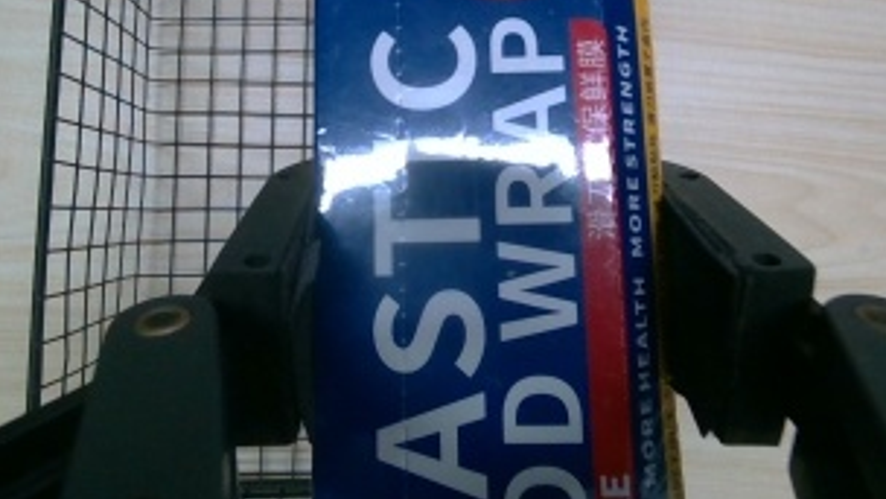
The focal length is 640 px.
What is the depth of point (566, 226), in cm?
7.6
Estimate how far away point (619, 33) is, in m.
0.08
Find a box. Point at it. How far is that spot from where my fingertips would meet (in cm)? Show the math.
Where the fingertips would meet: at (473, 208), depth ≈ 11.4 cm
Box: at (494, 401), depth ≈ 7.3 cm
Ahead = object depth − fingertip depth = 7.3 − 11.4 = -4.1 cm
Right of the fingertips ≈ -0.1 cm
Down from the fingertips ≈ 2.0 cm
Distance = √(ahead² + right² + down²) = √((-4.1)² + (-0.1)² + 2.0²) = 4.6 cm
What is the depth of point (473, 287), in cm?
7.5
